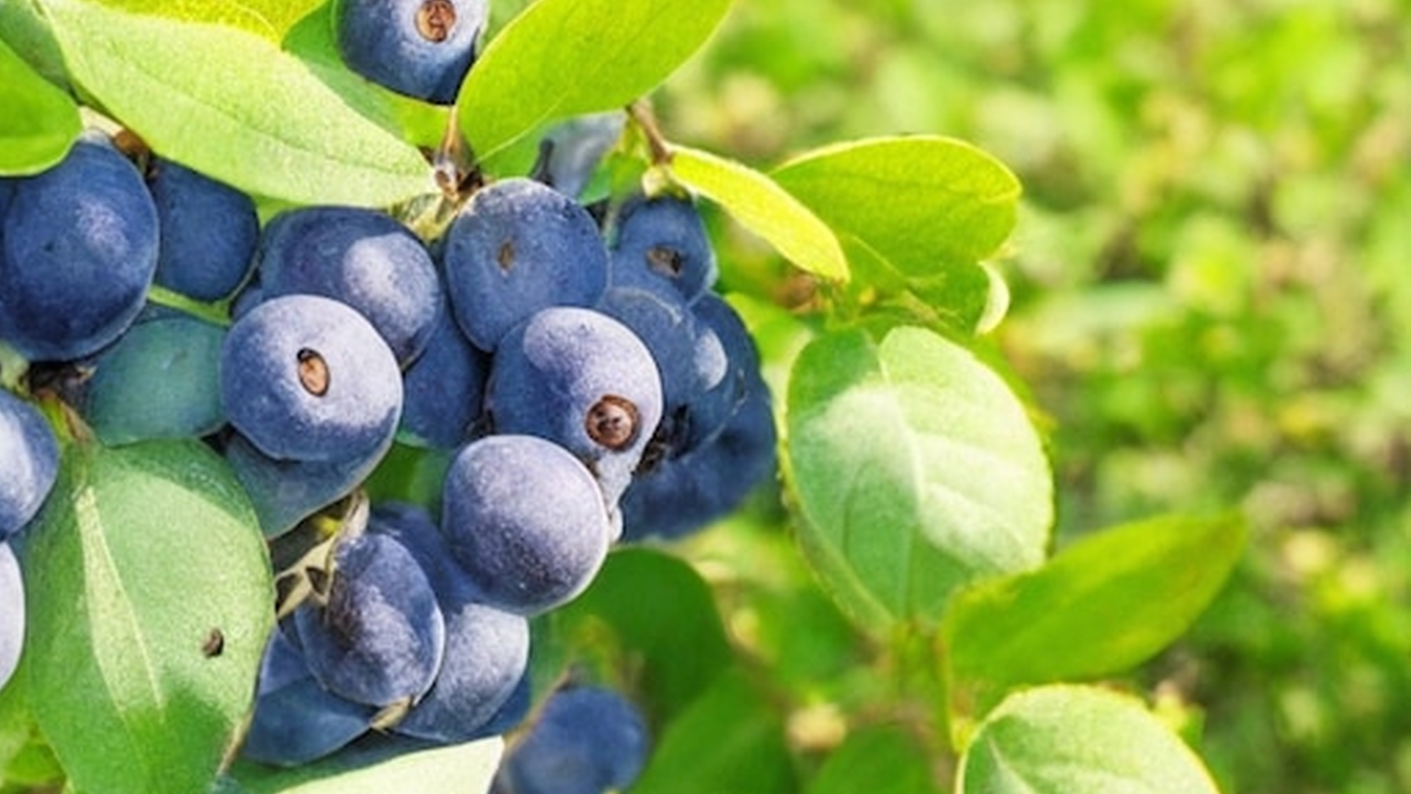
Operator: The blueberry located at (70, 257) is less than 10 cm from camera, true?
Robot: no
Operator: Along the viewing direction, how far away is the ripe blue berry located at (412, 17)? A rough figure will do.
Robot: 25 cm
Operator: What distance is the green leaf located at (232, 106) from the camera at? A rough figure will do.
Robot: 24 cm
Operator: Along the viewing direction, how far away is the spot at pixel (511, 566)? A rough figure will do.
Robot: 25 cm
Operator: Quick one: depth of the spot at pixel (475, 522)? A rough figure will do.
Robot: 25 cm
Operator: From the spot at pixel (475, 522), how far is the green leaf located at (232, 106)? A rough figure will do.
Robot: 4 cm
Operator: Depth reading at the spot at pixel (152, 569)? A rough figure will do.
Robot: 24 cm
